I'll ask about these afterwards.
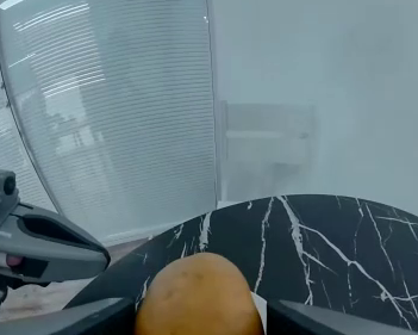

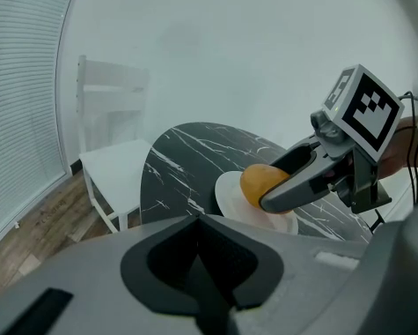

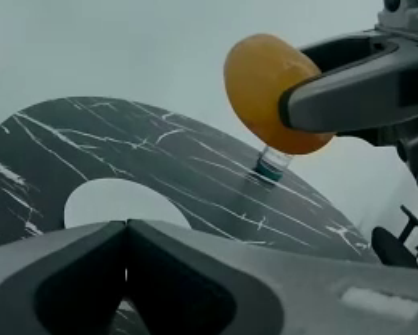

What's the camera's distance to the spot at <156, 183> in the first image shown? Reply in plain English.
The depth is 110.2 cm.
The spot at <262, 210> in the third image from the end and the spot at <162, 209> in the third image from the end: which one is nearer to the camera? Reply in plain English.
The spot at <262, 210> in the third image from the end is in front.
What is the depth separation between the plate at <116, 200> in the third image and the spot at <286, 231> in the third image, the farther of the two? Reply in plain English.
Depth difference is 16.8 cm.
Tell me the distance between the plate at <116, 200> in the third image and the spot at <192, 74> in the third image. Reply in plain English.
Around 60.9 cm.
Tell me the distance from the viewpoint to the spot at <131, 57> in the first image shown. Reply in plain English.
Roughly 84.3 cm from the viewpoint.
